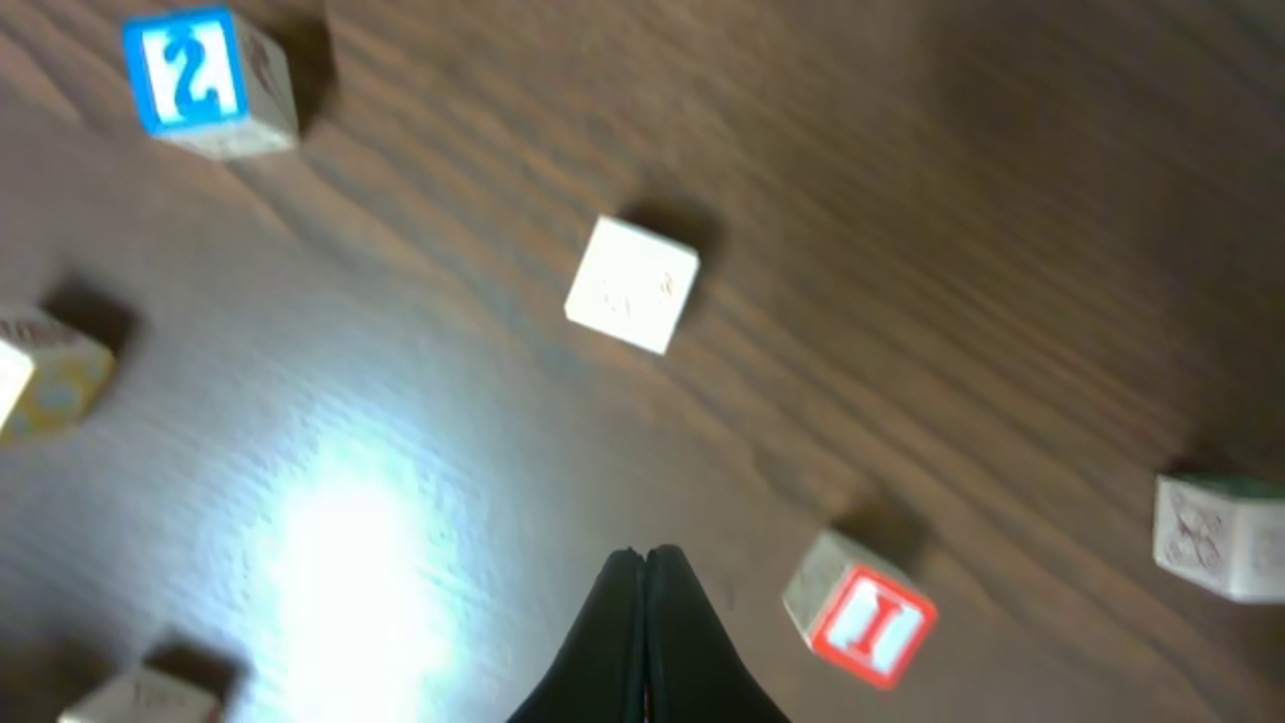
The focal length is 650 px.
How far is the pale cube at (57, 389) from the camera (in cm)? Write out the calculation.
Real size ≈ 3.3 cm
Opposite edges: (57, 322), (57, 428)
Size in pixels = 428 − 322 = 106 px
Distance = focal length × real size ÷ size in pixels = 650 × 3.3 ÷ 106 = 20.2 cm
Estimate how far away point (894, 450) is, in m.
0.219
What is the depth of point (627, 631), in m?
0.070
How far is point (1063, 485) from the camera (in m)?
0.222
